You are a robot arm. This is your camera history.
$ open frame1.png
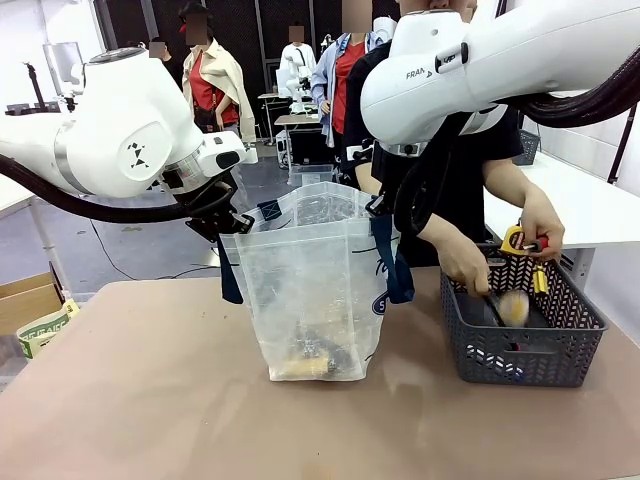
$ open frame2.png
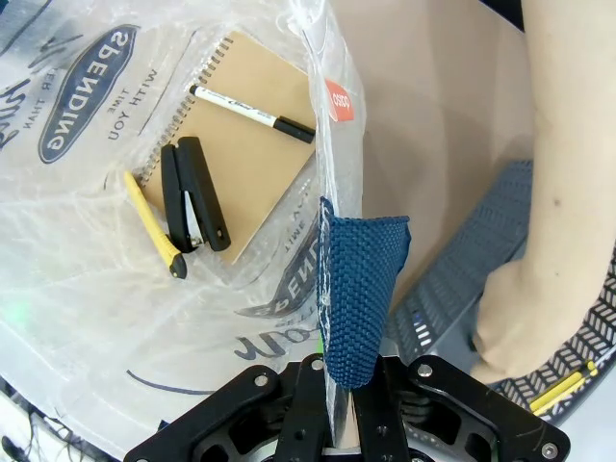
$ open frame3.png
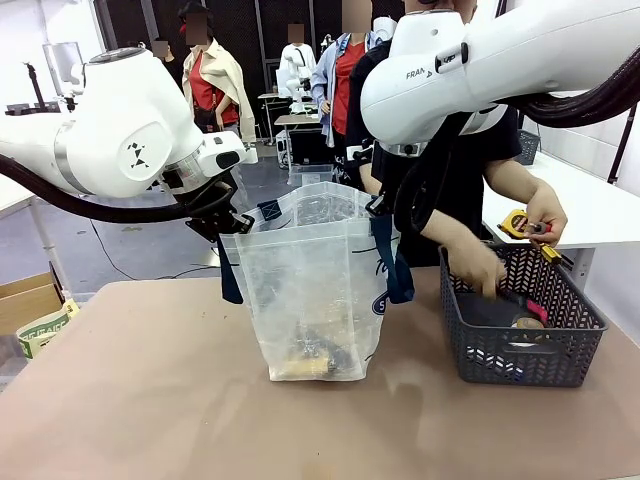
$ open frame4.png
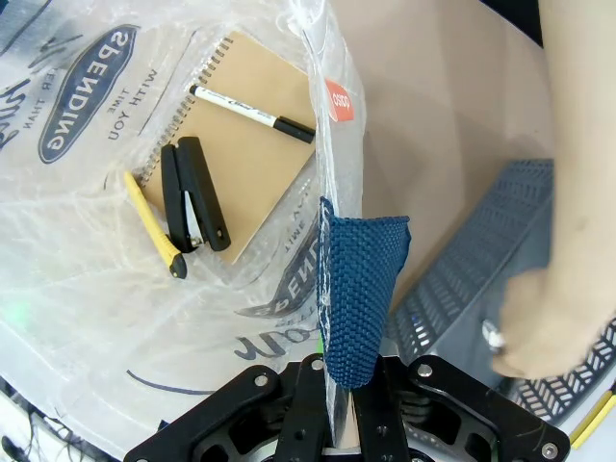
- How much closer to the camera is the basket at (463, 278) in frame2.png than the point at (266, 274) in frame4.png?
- 10.1 cm.
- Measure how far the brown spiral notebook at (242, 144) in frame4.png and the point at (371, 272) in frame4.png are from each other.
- 28.9 cm.
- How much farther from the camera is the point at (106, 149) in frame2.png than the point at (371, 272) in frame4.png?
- 26.1 cm.
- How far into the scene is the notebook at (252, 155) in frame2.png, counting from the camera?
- 34.3 cm.
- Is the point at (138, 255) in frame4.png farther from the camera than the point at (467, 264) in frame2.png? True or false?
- True.
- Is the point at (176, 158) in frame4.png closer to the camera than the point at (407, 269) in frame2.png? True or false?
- True.
